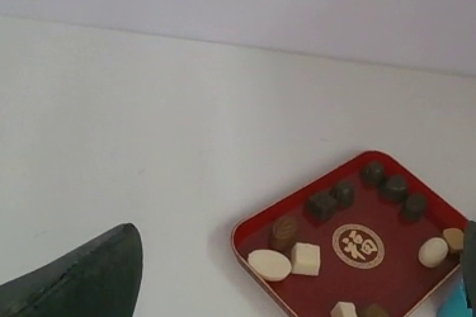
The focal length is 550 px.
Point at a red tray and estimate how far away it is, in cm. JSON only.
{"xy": [395, 284], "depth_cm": 53.4}
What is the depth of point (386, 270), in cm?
54.3
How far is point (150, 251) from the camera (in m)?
0.49
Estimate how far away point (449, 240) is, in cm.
58.1
